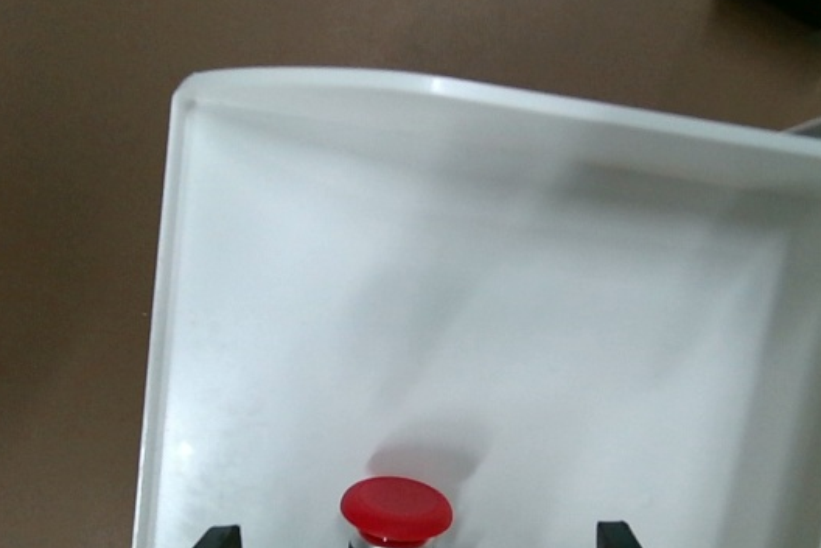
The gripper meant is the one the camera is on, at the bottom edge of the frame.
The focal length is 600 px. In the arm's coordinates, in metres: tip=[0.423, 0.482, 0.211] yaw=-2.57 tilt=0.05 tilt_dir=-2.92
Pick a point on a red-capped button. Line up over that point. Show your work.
Red-capped button: at (395, 511)
Where the gripper would land: (420, 452)
Error right in the picture ≈ -0.009 m
Error up in the picture ≈ -0.010 m
Picture right, in the arm's axes = (cos(yaw), sin(yaw)) = (cos(-2.57), sin(-2.57)) = (-0.841, -0.541)
Picture up, in the arm's axes = (-sin(yaw), cos(yaw)) = (0.541, -0.841)
Move = error right × picture right + error up × picture up = -0.009 × (-0.841, -0.541) + (-0.010) × (0.541, -0.841) = (0.002, 0.013) m
Target = tip + move = (0.423, 0.482) + (0.002, 0.013) = (0.425, 0.495) m
Distance to move = √(0.002² + 0.013²) = 0.013 m
Lined up to begin with (within 0.02 m)? 0.013 < 0.02, so yes
